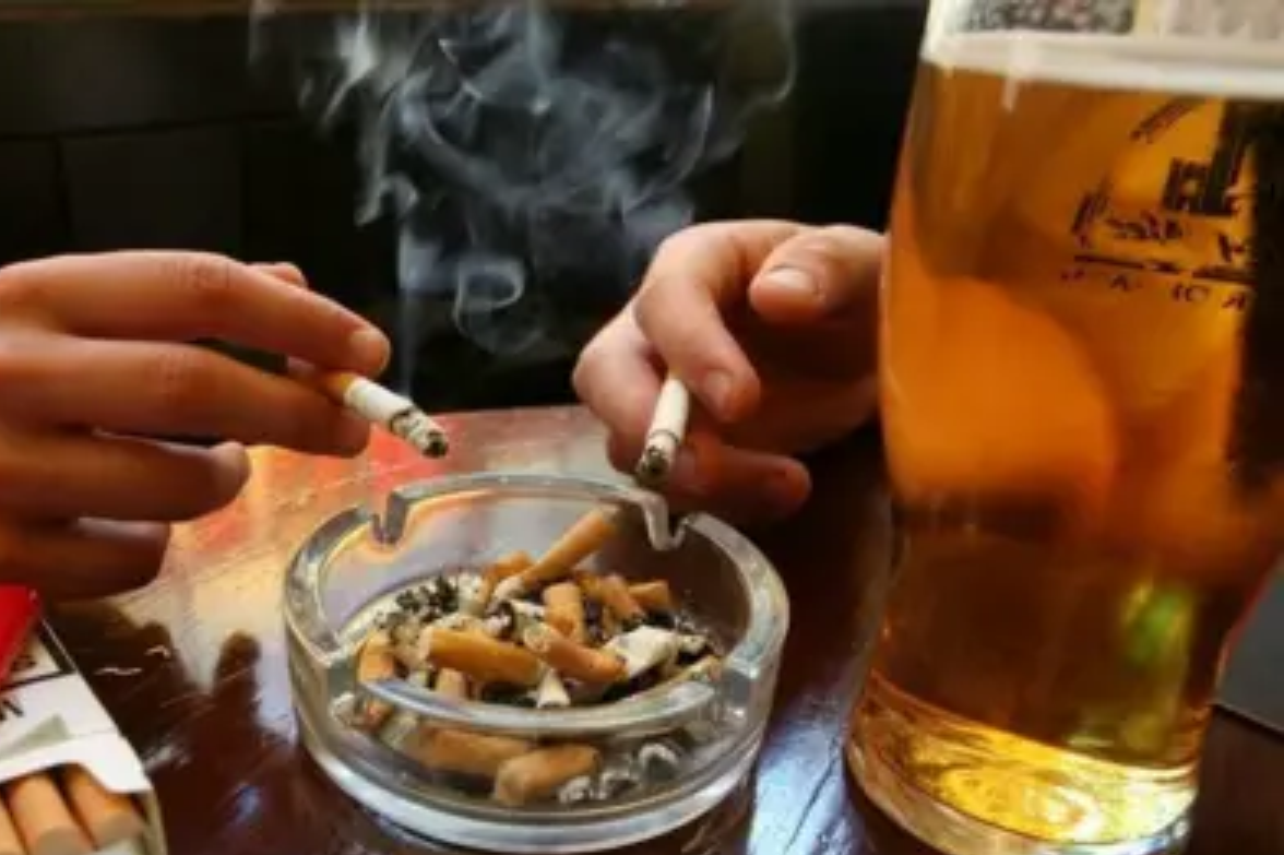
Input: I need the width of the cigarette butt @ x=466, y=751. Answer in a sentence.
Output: The real-world width of the cigarette butt @ x=466, y=751 is close to 0.8 centimeters.
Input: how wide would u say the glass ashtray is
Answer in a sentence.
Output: The width across the glass ashtray works out to 10.3 centimeters.
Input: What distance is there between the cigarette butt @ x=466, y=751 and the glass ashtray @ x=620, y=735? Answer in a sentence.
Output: As the crow flies, the cigarette butt @ x=466, y=751 to the glass ashtray @ x=620, y=735 is 3.2 centimeters.
